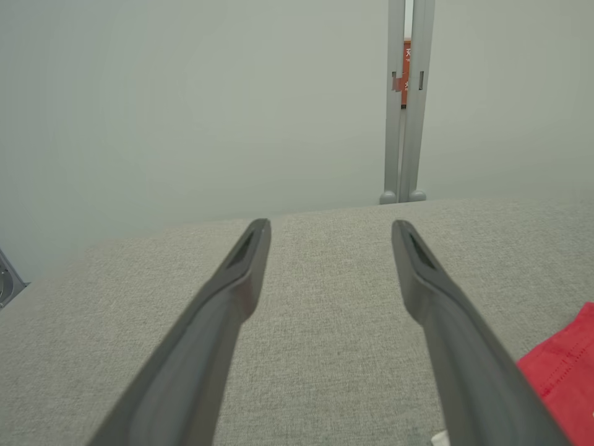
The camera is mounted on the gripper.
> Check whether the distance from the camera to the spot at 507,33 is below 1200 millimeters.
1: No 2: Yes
2
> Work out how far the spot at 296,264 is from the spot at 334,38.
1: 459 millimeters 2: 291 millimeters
1
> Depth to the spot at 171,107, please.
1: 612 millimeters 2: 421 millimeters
1
